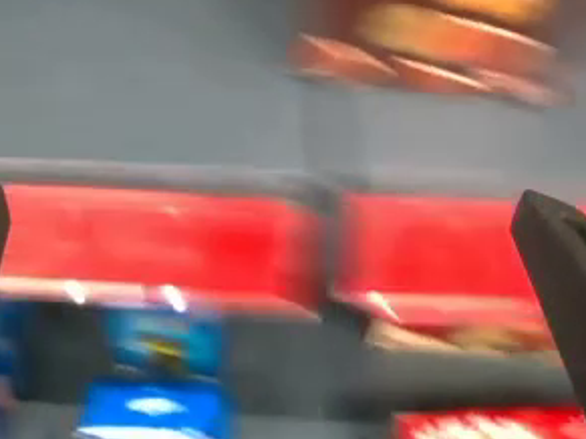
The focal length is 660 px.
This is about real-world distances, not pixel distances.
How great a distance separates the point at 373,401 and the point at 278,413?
0.254ft

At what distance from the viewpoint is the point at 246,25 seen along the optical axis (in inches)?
10.95

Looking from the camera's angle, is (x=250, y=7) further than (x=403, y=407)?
No

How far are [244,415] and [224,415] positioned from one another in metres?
0.090

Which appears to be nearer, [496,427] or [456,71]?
[456,71]

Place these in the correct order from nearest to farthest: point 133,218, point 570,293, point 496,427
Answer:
point 570,293, point 133,218, point 496,427

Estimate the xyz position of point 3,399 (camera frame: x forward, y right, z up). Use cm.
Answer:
(47.7, -22.1, -13.7)

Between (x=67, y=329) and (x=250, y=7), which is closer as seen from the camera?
(x=250, y=7)

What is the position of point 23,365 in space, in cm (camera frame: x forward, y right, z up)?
(51.2, -21.9, -11.9)

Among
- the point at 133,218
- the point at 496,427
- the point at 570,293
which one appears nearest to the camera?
the point at 570,293

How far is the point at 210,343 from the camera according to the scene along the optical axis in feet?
1.628

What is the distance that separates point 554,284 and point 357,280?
0.400ft

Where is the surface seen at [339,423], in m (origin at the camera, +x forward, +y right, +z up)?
(0.528, 0.035, -0.163)

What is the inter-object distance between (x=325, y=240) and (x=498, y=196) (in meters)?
0.060

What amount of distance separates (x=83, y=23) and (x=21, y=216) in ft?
0.324

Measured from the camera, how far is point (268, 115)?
24.4cm

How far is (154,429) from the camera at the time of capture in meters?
0.420

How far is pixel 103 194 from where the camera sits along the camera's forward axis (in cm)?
21.8

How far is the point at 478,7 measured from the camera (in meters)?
0.234

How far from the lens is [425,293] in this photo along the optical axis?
23.5 centimetres

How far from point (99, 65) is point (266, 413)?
354mm

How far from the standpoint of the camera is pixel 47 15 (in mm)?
275

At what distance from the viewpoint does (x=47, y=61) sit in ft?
0.840
